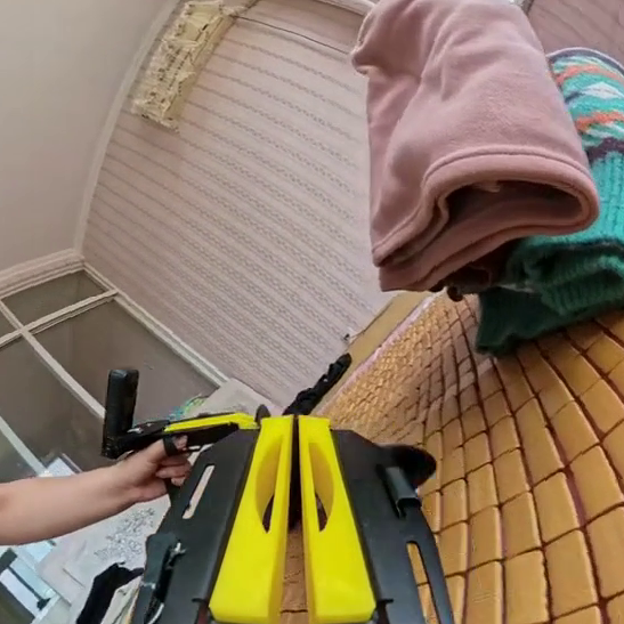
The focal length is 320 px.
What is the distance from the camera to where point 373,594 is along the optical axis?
47 millimetres

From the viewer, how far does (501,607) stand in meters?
0.087

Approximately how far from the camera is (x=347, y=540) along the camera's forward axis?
6.0cm

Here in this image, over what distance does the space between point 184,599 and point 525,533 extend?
0.537ft

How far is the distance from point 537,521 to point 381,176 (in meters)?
0.296

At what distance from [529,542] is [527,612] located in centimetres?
3.7

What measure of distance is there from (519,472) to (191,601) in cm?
19.4

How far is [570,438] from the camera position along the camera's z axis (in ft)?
0.456

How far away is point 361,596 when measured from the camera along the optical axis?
0.047 meters

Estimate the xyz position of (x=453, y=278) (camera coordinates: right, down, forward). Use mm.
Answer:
(135, -38, 301)

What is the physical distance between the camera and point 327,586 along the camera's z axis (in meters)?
0.049

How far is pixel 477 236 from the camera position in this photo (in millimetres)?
215

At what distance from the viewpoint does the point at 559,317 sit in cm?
21.7

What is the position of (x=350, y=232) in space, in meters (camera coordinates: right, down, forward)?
(0.211, -0.442, 1.777)

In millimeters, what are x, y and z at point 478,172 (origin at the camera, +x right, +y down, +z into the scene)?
(92, -83, 166)

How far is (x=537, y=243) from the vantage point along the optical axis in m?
0.212
